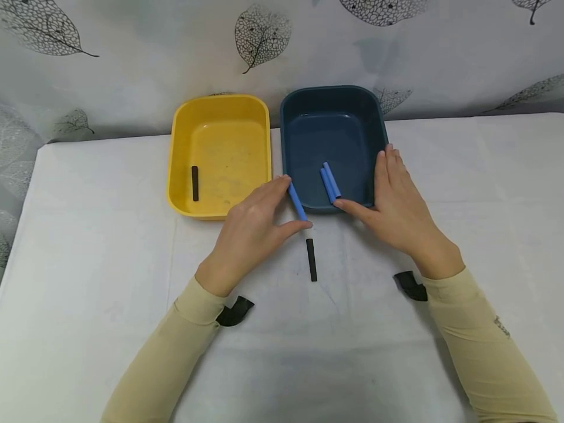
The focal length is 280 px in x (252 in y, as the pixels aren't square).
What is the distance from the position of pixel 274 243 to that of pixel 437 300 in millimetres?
210

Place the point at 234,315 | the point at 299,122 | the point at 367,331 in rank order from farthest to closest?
1. the point at 299,122
2. the point at 367,331
3. the point at 234,315

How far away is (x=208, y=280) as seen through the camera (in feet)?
1.053

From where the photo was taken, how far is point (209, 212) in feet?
1.540

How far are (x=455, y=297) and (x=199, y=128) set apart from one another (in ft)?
1.586

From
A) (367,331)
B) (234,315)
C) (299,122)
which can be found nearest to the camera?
(234,315)

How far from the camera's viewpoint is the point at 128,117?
1.764 feet

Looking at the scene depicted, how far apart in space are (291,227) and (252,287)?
5.31 inches

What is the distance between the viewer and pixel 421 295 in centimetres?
37.9

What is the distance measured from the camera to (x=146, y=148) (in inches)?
22.50

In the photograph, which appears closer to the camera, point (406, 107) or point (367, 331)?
point (367, 331)

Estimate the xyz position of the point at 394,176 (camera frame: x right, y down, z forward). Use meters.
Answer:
(0.158, -0.054, 0.399)

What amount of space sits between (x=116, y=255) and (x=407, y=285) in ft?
1.485

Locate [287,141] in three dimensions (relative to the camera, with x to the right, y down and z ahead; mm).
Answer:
(10, -140, 499)

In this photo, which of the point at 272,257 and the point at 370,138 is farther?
the point at 370,138

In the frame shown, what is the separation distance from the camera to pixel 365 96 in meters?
0.494

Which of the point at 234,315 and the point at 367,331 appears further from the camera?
the point at 367,331

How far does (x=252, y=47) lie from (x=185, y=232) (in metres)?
0.331

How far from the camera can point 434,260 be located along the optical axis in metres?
0.335

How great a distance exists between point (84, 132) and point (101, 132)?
3.3 cm

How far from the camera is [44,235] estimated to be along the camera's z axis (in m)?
0.444

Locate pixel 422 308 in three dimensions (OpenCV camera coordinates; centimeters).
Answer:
(20.3, 15.6, 41.5)

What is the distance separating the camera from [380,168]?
0.403 m
